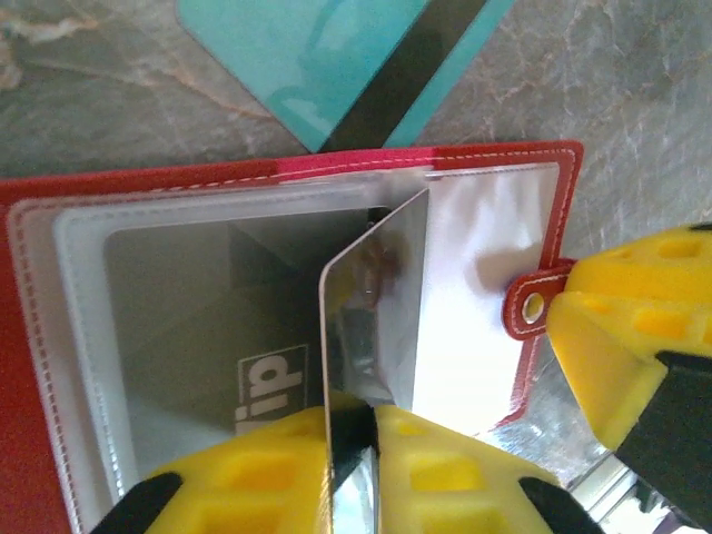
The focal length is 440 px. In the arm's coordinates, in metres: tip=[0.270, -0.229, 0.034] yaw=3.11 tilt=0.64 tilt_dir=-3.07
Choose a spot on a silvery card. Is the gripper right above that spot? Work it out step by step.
Silvery card: pixel (373, 317)
Where the gripper would land: (321, 395)
Offset right in the picture: about 0.007 m
Offset up in the picture: about 0.023 m
Picture right, in the arm's axes = (cos(yaw), sin(yaw)) = (cos(3.11), sin(3.11)) = (-1.000, 0.032)
Picture up, in the arm's axes = (-sin(yaw), cos(yaw)) = (-0.032, -1.000)
Move = offset right * picture right + offset up * picture up = 0.007 * (-1.000, 0.032) + 0.023 * (-0.032, -1.000) = (-0.008, -0.023) m
Target = tip + move = (0.270, -0.229) + (-0.008, -0.023) = (0.262, -0.252) m
Distance to move = sqrt((-0.008)^2 + (-0.023)^2) = 0.024 m
Lined up (within 0.02 m)? 0.024 >= 0.02, so no
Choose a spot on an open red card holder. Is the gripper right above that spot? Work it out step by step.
Open red card holder: pixel (166, 184)
Where the gripper would land: (321, 395)
Offset right in the picture: about -0.026 m
Offset up in the picture: about 0.053 m
Picture right, in the arm's axes = (cos(yaw), sin(yaw)) = (cos(3.11), sin(3.11)) = (-1.000, 0.032)
Picture up, in the arm's axes = (-sin(yaw), cos(yaw)) = (-0.032, -1.000)
Move = offset right * picture right + offset up * picture up = -0.026 * (-1.000, 0.032) + 0.053 * (-0.032, -1.000) = (0.024, -0.054) m
Target = tip + move = (0.270, -0.229) + (0.024, -0.054) = (0.294, -0.283) m
Distance to move = sqrt(0.024^2 + (-0.054)^2) = 0.059 m
Lined up (within 0.02 m)? 0.059 >= 0.02, so no
